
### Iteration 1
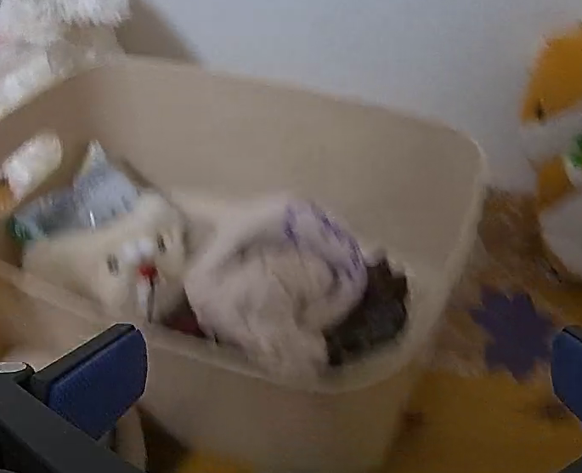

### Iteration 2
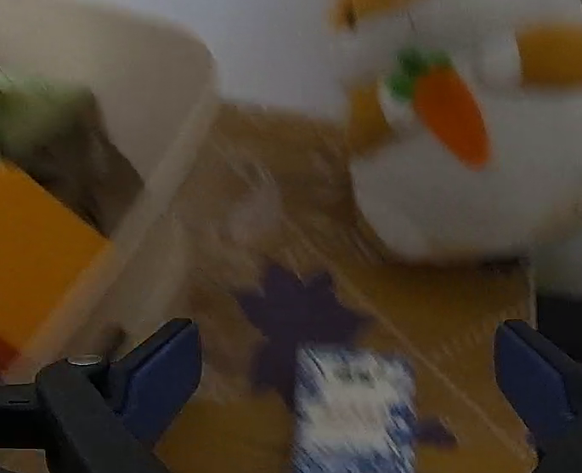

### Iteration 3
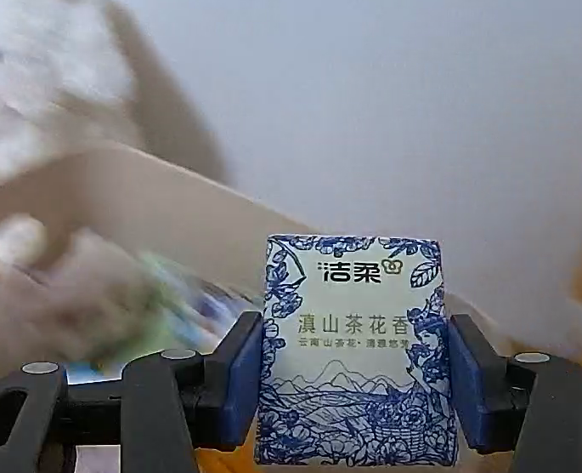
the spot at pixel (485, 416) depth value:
0.094 meters
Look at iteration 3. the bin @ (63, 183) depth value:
0.389 meters
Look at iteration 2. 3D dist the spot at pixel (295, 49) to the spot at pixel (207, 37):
0.054 meters
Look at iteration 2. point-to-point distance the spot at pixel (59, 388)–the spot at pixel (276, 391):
0.189 meters
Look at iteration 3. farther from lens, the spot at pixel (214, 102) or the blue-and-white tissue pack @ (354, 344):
The spot at pixel (214, 102)
